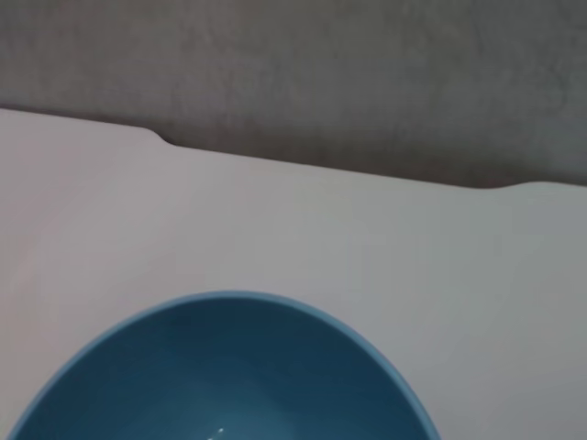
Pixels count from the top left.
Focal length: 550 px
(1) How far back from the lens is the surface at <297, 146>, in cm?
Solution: 58.3
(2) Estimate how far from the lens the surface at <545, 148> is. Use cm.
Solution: 49.5
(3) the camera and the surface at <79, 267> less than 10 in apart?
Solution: No.
